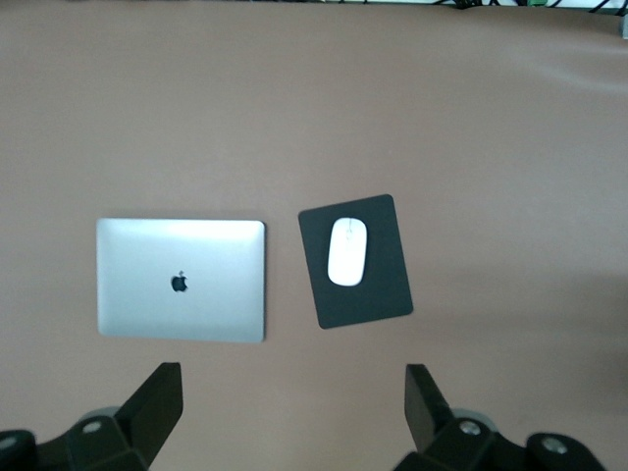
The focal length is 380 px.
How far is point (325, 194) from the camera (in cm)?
64.8
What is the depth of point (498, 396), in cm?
64.1
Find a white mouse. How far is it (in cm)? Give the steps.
Position in the image: (347, 244)
Edges: (344, 286), (350, 218)
Apparent span = √((350 - 344)² + (286 - 218)²) = 68 px
Physical span ≈ 11.2 cm
Distance = focal length × physical span / apparent span = 380 × 11.2 / 68 = 62.6 cm
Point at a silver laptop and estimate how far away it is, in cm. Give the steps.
Position in the image: (180, 279)
Edges: (97, 278), (263, 281)
Apparent span = √((263 - 97)² + (281 - 278)²) = 166 px
Physical span ≈ 30.3 cm
Distance = focal length × physical span / apparent span = 380 × 30.3 / 166 = 69.4 cm
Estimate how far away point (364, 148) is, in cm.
64.0
